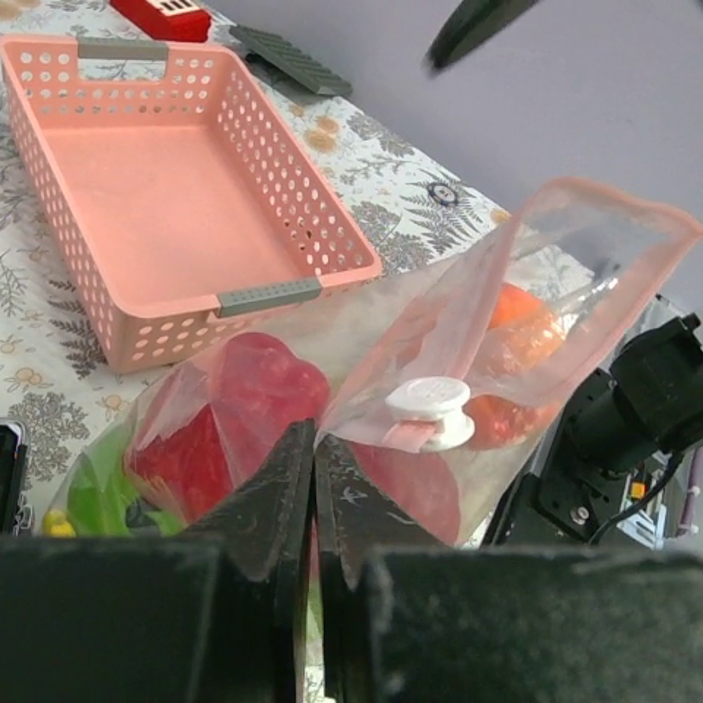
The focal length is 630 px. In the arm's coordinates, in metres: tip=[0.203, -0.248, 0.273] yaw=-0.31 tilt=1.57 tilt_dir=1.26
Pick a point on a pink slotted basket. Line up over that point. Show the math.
Pink slotted basket: pixel (204, 227)
Going straight down, the gripper lands at: (153, 686)
Error right in the picture ≈ -0.021 m, ignoring height (the point only appears right of the landing spot because of the viewpoint)
Error up in the picture ≈ 0.364 m
Picture right, in the arm's axes = (cos(yaw), sin(yaw)) = (cos(-0.31), sin(-0.31)) = (0.952, -0.305)
Picture up, in the arm's axes = (-sin(yaw), cos(yaw)) = (0.305, 0.952)
Move = error right · picture right + error up · picture up = -0.021 · (0.952, -0.305) + 0.364 · (0.305, 0.952) = (0.091, 0.353) m
New position = tip + move = (0.203, -0.248) + (0.091, 0.353) = (0.294, 0.105) m
Length of the move = √(0.091² + 0.353²) = 0.365 m
Lined up already (within 0.02 m)? 0.365 ≥ 0.02, so no
